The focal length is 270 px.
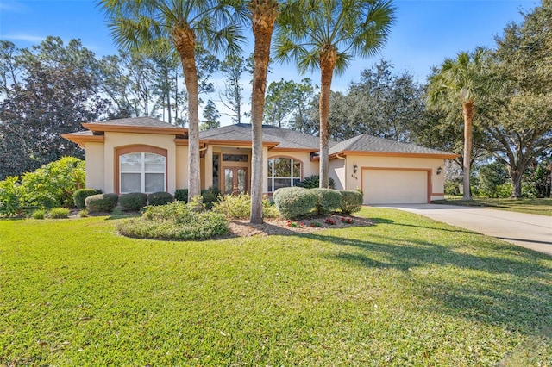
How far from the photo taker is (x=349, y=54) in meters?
11.4

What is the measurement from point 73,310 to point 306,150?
607 inches

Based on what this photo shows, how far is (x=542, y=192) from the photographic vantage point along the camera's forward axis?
2259cm

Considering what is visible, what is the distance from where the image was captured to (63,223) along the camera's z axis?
893 centimetres

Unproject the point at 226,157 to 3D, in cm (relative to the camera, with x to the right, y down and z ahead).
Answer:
(-309, -164, 1664)

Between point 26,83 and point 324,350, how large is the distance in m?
32.9

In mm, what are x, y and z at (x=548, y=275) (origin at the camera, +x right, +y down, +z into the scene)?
(4636, 1560, 4543)

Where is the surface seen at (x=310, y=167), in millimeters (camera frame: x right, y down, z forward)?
(2287, -1071, 17953)

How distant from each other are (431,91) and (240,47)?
14599mm

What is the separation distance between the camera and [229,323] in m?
3.02

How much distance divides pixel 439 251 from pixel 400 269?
6.10 ft

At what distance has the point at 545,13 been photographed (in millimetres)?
13719

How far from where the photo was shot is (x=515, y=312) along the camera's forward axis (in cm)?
332

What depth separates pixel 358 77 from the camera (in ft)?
98.8

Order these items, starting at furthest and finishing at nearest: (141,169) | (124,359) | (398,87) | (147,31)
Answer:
1. (398,87)
2. (141,169)
3. (147,31)
4. (124,359)

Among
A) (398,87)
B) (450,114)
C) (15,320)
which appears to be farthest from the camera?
(398,87)

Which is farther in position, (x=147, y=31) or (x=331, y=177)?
(x=331, y=177)

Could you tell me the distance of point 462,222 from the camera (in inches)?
380

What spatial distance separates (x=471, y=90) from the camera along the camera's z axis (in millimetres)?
16109

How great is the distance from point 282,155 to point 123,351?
50.2 ft

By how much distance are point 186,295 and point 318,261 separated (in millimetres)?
2488

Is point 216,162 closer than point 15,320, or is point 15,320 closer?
point 15,320

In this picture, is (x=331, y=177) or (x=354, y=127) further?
(x=354, y=127)
